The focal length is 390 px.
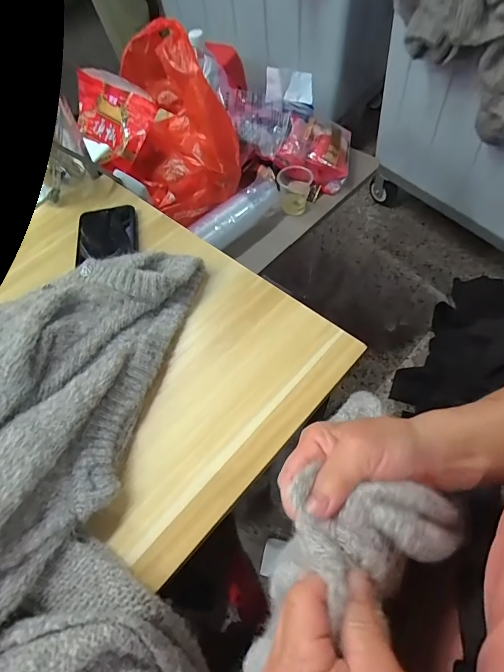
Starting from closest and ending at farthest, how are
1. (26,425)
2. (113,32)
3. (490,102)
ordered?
(26,425), (490,102), (113,32)

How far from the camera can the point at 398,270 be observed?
53.15 inches

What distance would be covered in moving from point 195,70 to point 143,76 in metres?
0.17

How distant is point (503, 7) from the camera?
0.75 metres

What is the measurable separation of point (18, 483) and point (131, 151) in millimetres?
579

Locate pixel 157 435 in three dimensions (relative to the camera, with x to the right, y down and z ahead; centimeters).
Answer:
(-9.4, 9.9, 38.5)

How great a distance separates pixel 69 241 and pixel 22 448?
30.1 centimetres

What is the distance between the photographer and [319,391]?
15.73 inches

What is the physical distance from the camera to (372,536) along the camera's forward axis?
227mm

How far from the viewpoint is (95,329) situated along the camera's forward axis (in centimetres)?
39.9

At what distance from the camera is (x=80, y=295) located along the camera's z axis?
412 mm

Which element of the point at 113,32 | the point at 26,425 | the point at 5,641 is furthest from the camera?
the point at 113,32

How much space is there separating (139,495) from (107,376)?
11.4cm

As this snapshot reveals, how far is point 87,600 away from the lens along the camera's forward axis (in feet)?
0.96

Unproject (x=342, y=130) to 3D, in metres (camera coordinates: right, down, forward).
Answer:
(0.192, -0.439, 0.830)

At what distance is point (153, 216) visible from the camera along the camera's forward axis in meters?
0.55

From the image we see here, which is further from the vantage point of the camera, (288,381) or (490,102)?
(490,102)

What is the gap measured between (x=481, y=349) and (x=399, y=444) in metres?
0.95

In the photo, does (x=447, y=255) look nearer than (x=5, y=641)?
No

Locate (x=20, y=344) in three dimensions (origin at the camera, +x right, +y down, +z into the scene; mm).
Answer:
(-211, 8, 354)

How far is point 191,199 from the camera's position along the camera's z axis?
703 millimetres

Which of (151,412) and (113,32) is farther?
(113,32)

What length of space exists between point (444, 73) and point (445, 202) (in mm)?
380
